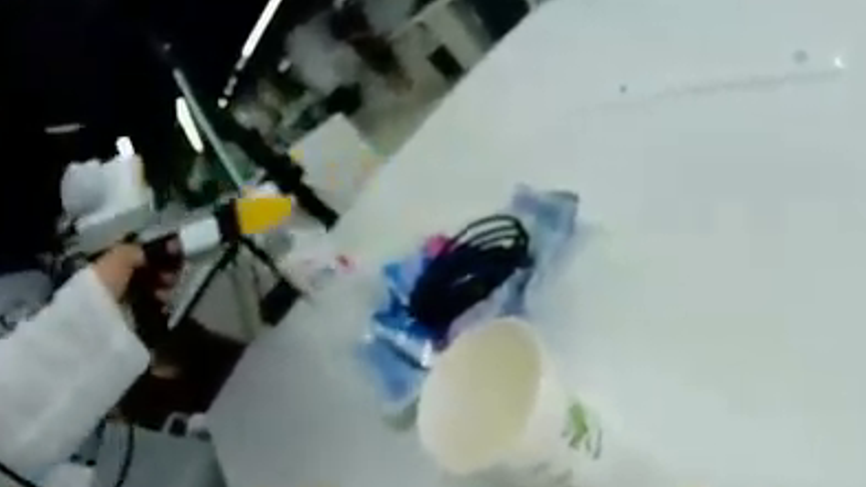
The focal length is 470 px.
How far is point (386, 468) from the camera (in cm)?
31.7
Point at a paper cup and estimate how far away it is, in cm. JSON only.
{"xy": [499, 415], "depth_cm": 20.4}
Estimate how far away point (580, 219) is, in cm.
36.3
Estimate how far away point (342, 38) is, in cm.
423.7
